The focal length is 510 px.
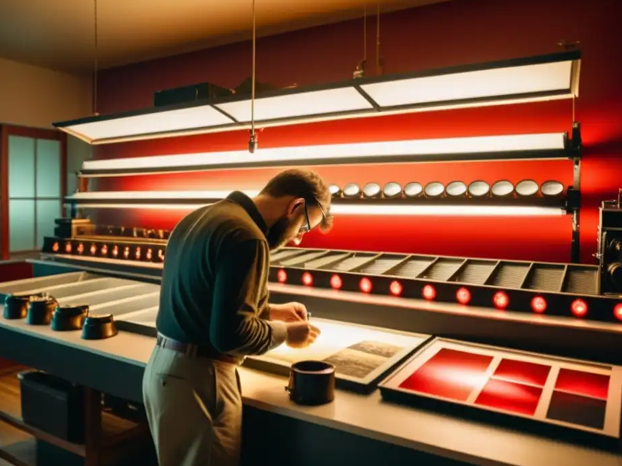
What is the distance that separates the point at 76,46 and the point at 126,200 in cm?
153

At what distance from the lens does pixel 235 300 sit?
1545 millimetres

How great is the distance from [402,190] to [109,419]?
2.30 meters

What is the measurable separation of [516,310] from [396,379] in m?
0.73

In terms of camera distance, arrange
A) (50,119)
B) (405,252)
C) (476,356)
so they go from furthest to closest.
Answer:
(50,119) > (405,252) > (476,356)

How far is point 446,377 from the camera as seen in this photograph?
1.81 meters

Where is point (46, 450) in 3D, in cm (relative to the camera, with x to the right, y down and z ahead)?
(-157, 130, 301)

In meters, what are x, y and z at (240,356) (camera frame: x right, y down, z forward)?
(-0.24, 0.42, 1.74)

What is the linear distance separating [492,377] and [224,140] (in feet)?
9.44

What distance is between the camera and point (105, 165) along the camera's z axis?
13.9 feet

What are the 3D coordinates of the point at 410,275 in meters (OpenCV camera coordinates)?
(0.50, 0.22, 2.57)

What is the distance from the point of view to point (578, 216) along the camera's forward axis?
8.43 ft

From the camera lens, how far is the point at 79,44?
13.8 ft

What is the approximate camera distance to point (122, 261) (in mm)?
3533

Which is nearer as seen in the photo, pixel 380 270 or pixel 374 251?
pixel 380 270

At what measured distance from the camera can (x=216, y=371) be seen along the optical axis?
1.67 meters

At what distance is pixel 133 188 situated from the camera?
15.3 feet

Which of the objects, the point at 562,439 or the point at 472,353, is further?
the point at 472,353

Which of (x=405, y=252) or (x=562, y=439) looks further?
(x=405, y=252)

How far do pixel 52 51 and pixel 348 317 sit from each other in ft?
12.2

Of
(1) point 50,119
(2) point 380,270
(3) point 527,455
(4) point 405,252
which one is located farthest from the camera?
(1) point 50,119

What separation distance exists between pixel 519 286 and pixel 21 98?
4826 millimetres

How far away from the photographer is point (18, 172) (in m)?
5.32
